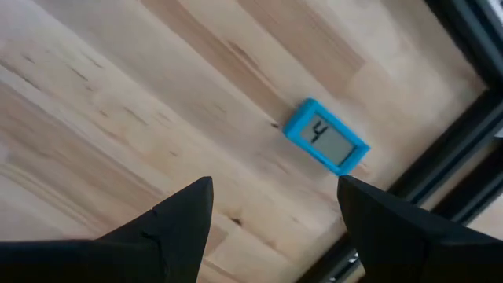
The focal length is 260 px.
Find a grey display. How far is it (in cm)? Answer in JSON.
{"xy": [325, 147], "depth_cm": 19.8}
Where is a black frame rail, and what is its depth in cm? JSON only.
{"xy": [464, 153], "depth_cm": 20.9}
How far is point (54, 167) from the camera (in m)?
0.184
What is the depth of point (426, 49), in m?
0.197
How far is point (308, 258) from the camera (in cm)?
24.0
